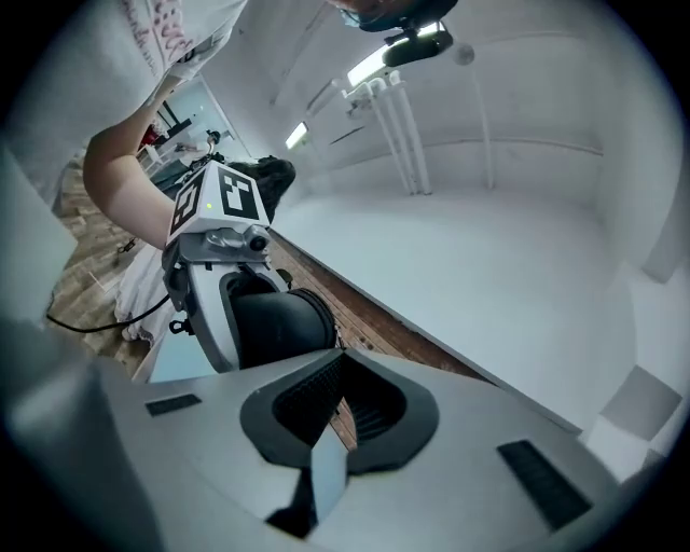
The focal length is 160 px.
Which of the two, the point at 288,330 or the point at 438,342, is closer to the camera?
the point at 288,330

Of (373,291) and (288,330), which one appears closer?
(288,330)

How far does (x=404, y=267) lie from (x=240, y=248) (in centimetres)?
113.8

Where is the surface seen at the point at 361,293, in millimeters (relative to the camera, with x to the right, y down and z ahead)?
(128, 169, 1255)

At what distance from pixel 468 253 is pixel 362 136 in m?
2.339

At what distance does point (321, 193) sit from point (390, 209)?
2.944 metres

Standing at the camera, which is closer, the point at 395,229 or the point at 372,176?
the point at 395,229

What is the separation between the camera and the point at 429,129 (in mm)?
1415

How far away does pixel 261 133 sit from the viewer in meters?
3.670

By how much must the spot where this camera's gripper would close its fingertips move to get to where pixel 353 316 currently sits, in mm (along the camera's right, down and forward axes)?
(64, 269, 1051)

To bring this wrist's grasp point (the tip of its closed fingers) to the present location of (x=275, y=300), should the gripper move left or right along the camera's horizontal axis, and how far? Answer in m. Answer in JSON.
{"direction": "left", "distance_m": 0.044}

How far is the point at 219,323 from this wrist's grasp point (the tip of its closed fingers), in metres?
0.087

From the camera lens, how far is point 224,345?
9.4 centimetres

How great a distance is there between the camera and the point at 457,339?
65.1cm

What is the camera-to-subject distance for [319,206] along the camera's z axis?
10.887ft

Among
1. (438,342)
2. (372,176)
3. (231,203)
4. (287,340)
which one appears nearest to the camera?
(287,340)

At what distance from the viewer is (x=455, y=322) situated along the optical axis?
0.712m

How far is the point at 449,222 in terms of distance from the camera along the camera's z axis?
126.6 cm

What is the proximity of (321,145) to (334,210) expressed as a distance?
62.91 inches

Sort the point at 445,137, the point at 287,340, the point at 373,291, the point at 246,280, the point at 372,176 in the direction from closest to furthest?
the point at 287,340, the point at 246,280, the point at 373,291, the point at 445,137, the point at 372,176

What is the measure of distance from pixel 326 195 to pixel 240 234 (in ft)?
13.475

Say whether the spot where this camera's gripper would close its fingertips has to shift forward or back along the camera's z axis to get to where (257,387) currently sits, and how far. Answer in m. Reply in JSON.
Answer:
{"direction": "back", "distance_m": 0.055}

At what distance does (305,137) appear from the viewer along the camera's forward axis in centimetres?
300.6

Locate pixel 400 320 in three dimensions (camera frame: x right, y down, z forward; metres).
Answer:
(0.337, 0.297, 0.947)

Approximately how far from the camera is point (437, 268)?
1004 millimetres

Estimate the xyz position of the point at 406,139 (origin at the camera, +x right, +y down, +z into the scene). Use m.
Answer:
(0.753, -1.617, 1.604)

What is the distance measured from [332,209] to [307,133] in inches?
77.23
